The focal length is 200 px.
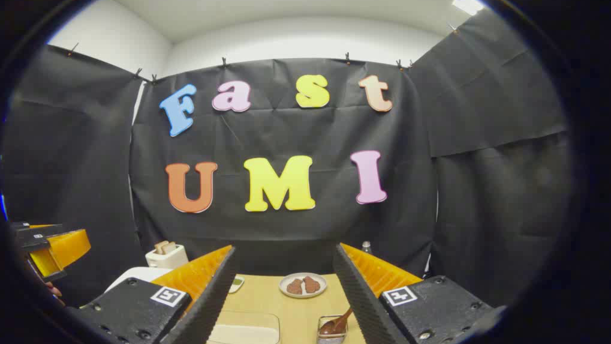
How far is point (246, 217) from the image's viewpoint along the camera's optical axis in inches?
35.43

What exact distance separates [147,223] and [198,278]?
1.020m

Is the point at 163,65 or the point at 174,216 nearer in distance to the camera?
the point at 174,216

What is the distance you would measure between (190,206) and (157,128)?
21.22 inches

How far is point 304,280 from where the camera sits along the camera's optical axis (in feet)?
2.328

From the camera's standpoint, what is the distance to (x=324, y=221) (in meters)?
0.921

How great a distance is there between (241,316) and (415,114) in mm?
1494

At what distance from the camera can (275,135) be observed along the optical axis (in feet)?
3.303

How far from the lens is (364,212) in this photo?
93.8cm

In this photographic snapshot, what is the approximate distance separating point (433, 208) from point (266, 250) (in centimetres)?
98.8

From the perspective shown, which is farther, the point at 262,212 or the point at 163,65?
the point at 163,65

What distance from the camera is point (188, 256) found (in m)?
0.796

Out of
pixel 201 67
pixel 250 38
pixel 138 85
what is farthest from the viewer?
pixel 250 38

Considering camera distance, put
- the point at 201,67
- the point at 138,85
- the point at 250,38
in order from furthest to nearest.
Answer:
the point at 250,38, the point at 201,67, the point at 138,85

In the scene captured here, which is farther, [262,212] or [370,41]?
[370,41]

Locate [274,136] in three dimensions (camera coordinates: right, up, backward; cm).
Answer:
(-16.5, 21.6, -100.5)

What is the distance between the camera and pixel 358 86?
3.636 ft

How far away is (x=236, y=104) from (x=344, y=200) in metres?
0.843

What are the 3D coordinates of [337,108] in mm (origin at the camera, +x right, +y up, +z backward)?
(197, 417, -1065)

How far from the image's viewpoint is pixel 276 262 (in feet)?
2.821

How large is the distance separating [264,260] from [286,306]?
0.362 metres

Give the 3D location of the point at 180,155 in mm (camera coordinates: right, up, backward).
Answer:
(-667, 101, -866)

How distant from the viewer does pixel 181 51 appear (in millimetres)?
1121
